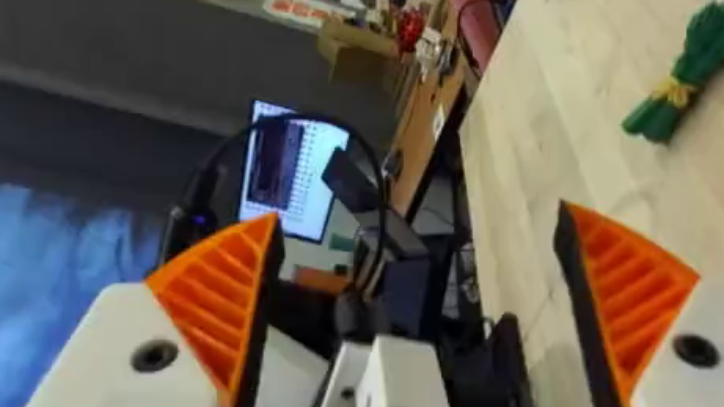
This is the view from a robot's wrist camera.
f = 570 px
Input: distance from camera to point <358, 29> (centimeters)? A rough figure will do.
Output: Close to 242 centimeters.
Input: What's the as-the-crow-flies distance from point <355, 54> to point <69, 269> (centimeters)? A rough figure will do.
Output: Roughly 136 centimeters in a straight line.
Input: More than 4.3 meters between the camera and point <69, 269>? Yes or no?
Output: no
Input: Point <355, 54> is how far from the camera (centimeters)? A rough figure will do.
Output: I'd estimate 240 centimeters.
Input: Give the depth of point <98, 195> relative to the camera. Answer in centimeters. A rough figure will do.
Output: I'd estimate 235 centimeters.
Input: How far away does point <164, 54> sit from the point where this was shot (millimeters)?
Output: Looks like 2458 millimeters.
